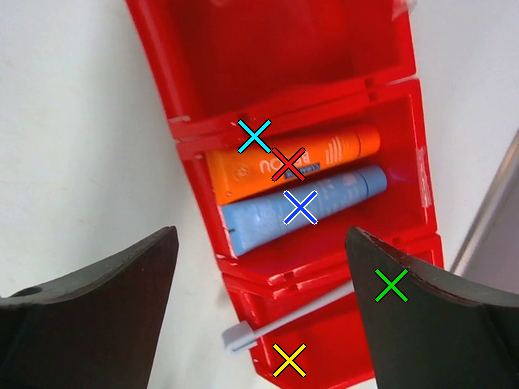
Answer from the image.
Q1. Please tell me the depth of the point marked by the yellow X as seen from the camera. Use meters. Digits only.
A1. 0.305

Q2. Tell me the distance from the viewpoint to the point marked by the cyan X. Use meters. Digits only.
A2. 0.212

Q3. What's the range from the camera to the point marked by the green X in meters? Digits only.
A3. 0.096

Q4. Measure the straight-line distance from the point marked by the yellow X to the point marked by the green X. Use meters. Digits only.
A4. 0.247

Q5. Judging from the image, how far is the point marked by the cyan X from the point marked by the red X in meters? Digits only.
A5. 0.052

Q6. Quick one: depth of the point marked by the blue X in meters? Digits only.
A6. 0.267

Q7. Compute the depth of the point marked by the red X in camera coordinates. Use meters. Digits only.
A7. 0.255

